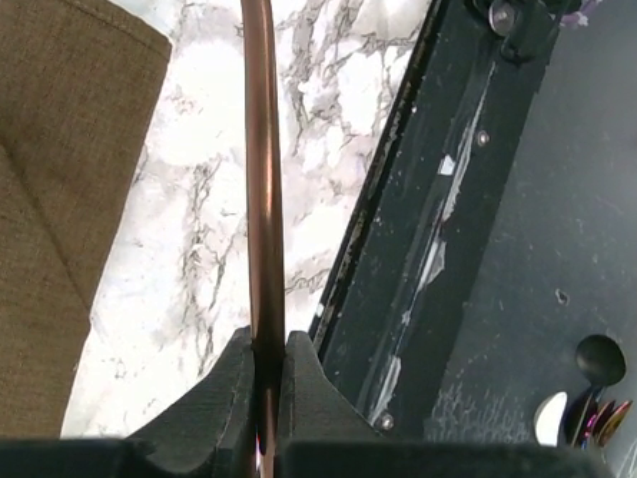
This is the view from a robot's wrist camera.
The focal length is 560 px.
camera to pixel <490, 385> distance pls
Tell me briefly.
Looks like 50.1 centimetres.
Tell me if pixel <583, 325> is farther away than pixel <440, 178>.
yes
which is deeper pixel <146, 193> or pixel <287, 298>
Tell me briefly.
That's pixel <287, 298>.
